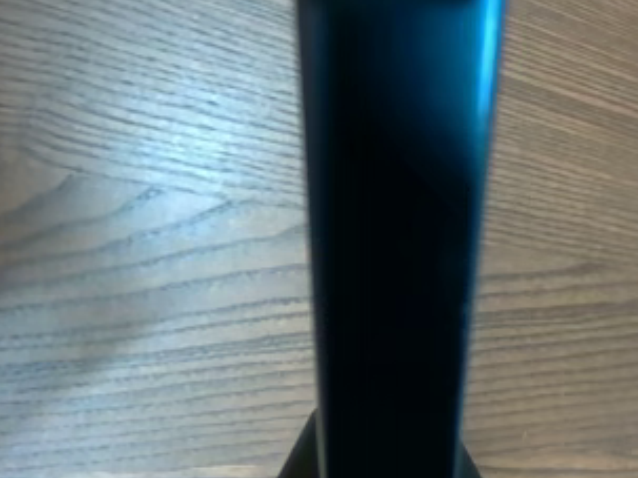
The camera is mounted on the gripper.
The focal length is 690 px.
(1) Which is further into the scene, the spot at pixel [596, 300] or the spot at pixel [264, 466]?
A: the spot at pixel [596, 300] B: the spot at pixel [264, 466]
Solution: A
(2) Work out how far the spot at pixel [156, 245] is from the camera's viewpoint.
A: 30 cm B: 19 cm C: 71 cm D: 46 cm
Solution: A
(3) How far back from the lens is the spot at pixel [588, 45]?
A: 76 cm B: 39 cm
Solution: B
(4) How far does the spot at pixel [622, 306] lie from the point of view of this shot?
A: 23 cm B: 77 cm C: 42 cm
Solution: C
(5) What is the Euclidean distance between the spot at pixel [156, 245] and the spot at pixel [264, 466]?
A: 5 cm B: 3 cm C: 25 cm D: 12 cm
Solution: D
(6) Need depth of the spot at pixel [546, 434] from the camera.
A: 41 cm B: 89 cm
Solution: A
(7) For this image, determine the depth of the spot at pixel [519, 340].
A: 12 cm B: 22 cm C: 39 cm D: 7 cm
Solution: C
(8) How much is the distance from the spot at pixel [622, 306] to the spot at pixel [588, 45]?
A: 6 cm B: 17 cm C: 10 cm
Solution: B
